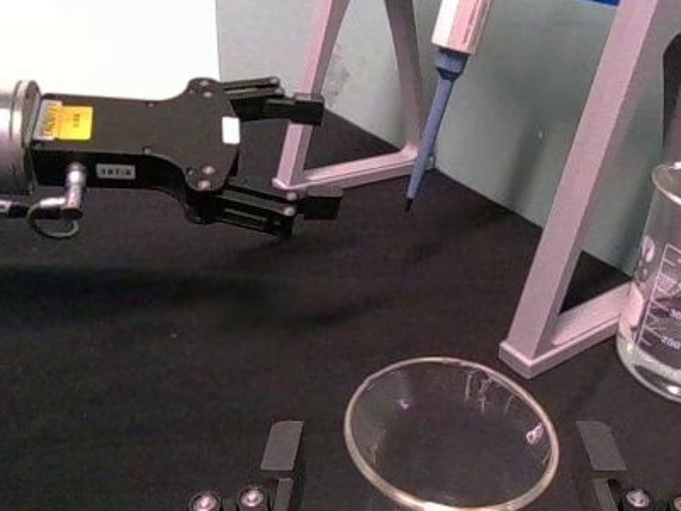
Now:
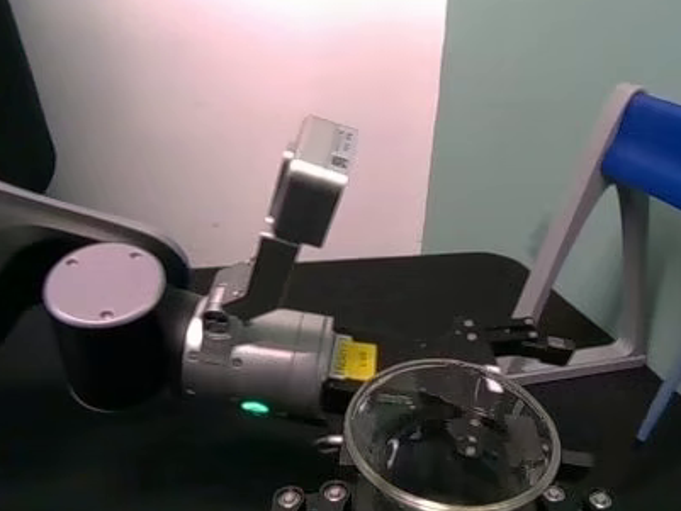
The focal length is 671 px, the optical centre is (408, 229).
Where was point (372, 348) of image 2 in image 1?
[87, 111]
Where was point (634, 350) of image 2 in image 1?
[420, 153]
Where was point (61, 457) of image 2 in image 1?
out of view
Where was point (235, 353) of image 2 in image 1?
out of view
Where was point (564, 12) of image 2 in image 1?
out of view
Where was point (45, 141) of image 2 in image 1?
out of view
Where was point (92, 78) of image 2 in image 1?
out of view
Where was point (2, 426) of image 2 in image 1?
out of view
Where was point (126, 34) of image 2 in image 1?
out of view
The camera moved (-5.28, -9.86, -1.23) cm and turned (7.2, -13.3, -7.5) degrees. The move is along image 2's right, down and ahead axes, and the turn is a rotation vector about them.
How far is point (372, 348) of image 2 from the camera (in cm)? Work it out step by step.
Same point in image 1: (87, 111)
Lens distortion: small
With the camera's turn undone = (87, 111) rotated by (-7.2, 13.3, 7.5) degrees = (276, 175)
Disparity in y = 175 - 348 = -173 px
Pixels from centre = 175 - 229 = -54 px
Depth = (focal length * move down - pixels from centre * move ahead) / disparity = (671 * (-9.86) - (-54) * (-1.23)) / (-173) = (-6616.06 - 66.42) / (-173) = -6682.48 / (-173) = 38.6 cm
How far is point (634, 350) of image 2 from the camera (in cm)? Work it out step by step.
Same point in image 1: (420, 153)
Lens distortion: small
With the camera's turn undone = (420, 153) rotated by (-7.2, 13.3, 7.5) degrees = (583, 249)
Disparity in y = 249 - 350 = -101 px
Pixels from centre = 249 - 229 = 20 px
Depth = (focal length * move down - pixels from centre * move ahead) / disparity = (671 * (-9.86) - 20 * (-1.23)) / (-101) = (-6616.06 - (-24.6)) / (-101) = -6591.46 / (-101) = 65.3 cm
